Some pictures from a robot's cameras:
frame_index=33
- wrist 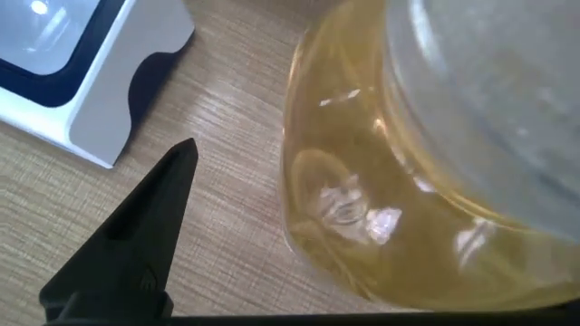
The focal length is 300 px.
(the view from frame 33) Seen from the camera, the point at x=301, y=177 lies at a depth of 0.186 meters.
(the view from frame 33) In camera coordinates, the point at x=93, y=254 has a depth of 0.070 meters.
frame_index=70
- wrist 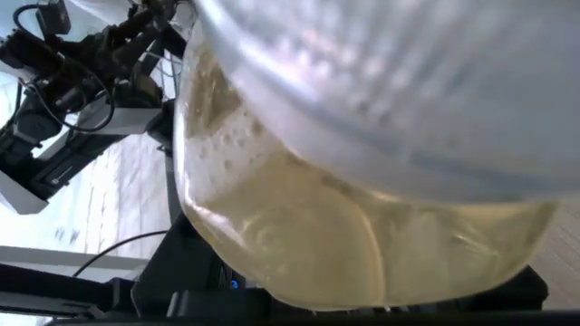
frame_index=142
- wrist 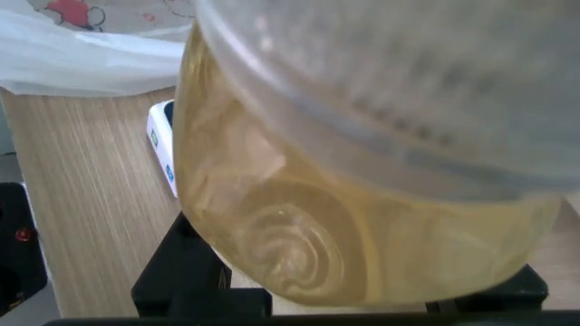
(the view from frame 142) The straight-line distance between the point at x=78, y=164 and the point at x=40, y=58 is 0.107 meters.
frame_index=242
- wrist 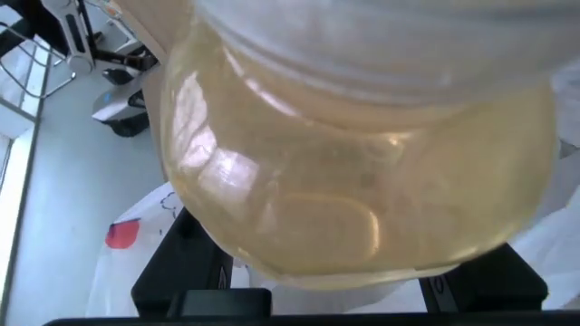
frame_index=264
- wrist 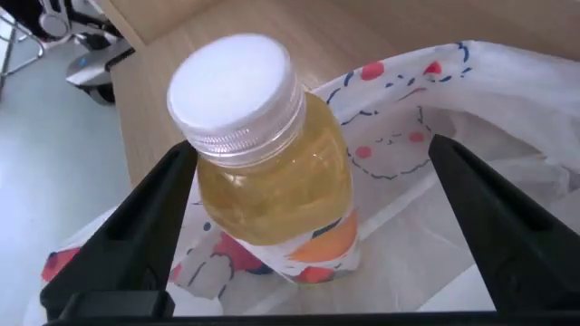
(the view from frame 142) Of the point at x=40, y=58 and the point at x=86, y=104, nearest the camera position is the point at x=40, y=58.
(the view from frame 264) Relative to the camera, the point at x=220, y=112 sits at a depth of 0.076 meters.
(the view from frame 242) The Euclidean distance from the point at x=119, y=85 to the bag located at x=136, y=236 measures 1.476 meters.
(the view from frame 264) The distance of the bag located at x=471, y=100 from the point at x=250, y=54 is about 0.152 meters.
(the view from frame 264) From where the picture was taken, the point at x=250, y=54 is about 0.083 meters away.
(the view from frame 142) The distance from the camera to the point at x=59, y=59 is 0.286 meters.
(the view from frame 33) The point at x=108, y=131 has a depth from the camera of 0.154 meters.
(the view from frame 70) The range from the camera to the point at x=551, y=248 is 0.297 meters.
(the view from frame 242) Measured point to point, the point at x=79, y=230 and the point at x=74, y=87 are 1.188 meters apart.
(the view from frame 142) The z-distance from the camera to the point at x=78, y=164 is 0.311 meters.
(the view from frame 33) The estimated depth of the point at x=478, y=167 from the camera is 0.205 meters.
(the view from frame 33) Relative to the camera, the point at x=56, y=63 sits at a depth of 0.135 meters.
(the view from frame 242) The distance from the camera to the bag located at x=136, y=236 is 0.219 meters.
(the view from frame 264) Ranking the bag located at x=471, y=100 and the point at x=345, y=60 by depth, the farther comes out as the point at x=345, y=60.
